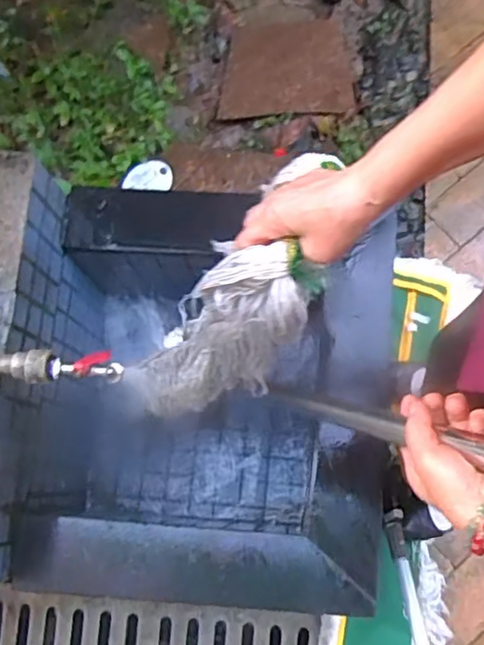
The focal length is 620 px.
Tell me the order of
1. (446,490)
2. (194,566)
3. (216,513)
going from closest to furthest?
(446,490)
(194,566)
(216,513)

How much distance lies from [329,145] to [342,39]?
268 millimetres

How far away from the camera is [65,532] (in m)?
0.918

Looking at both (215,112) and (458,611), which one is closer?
(458,611)

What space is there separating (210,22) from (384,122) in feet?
1.527

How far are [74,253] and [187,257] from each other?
0.620ft

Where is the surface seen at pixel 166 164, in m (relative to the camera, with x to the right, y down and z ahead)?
(-0.165, -0.347, 1.414)

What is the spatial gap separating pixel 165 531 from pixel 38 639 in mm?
470

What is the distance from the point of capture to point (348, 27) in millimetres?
1502

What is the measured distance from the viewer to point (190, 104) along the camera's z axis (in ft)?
4.815

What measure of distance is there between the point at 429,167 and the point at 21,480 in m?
0.751

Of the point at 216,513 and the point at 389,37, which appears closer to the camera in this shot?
the point at 216,513

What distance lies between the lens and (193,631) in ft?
3.883

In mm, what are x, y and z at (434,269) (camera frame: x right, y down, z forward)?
(401, -108, 1285)

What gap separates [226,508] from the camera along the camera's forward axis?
3.891 feet

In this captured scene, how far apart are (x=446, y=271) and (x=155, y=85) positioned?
75.7 cm

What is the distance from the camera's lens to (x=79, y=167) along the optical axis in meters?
1.395

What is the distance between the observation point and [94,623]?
1.178m

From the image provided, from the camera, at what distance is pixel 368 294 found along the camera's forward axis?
4.110ft

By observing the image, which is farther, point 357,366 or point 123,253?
point 357,366

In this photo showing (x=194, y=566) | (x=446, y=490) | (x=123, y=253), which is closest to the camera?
(x=446, y=490)

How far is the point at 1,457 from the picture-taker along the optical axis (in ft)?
2.854

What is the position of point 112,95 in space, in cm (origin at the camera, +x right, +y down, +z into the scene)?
(-29.1, -51.4, 147.3)
